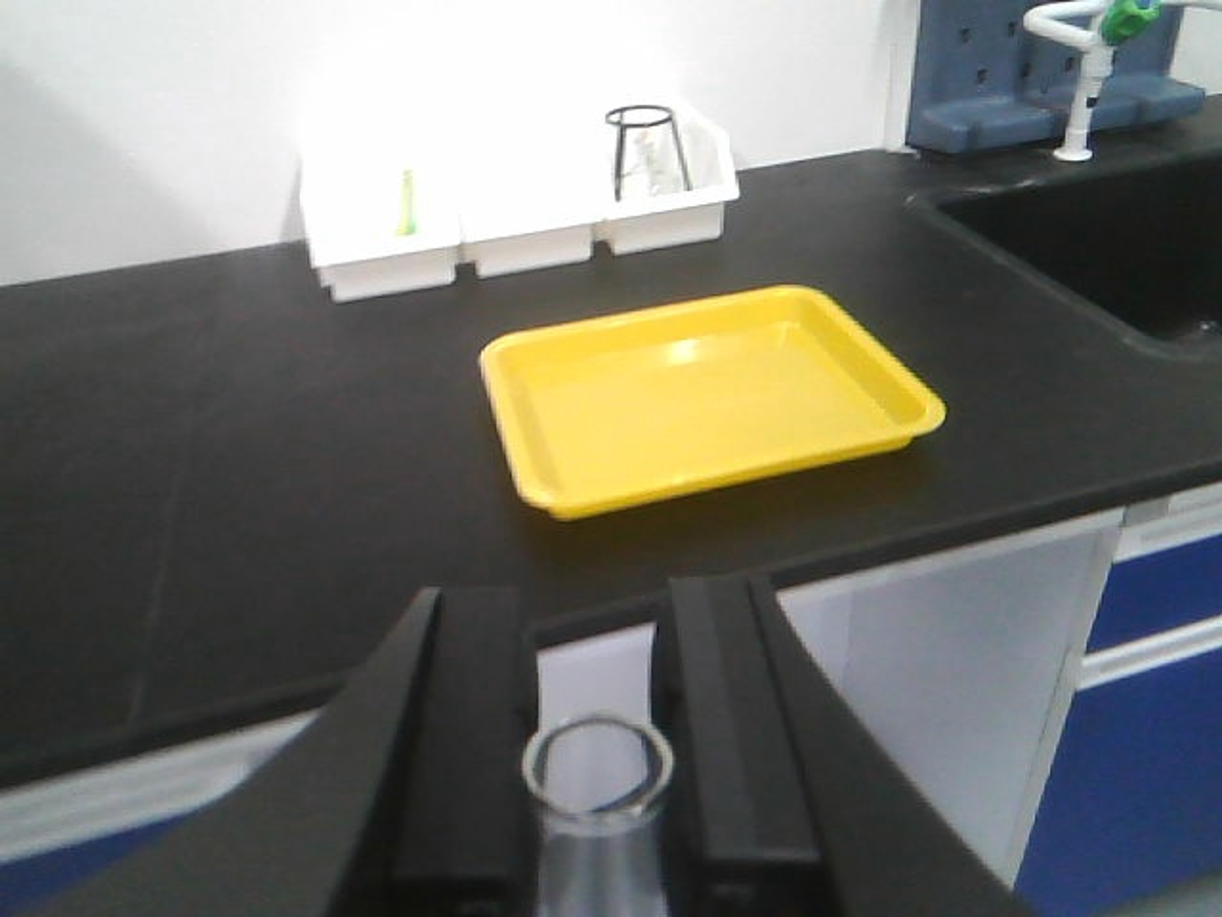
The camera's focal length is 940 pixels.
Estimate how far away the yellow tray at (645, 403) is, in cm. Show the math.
Physical size ≈ 33.2 cm
Endpoints: (501, 435), (885, 351)
Size in pixels = √((885 − 501)² + (435 − 351)²) = 393 px
Distance = focal length × physical size / size in pixels = 940 × 33.2 / 393 = 79.4 cm
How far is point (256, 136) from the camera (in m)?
1.118
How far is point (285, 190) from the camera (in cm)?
115.8
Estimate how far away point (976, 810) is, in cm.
104.9
